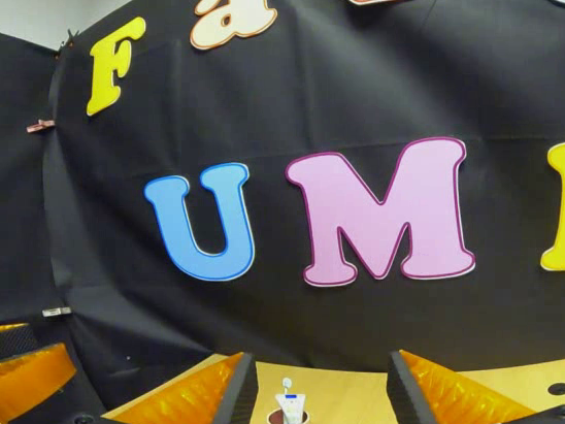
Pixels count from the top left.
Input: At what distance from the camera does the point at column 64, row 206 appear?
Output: 981 millimetres
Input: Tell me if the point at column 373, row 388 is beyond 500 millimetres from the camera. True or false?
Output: True
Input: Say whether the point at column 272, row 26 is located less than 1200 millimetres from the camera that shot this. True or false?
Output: True
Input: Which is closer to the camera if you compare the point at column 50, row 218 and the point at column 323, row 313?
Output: The point at column 323, row 313
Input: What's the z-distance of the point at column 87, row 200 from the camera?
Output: 991 millimetres
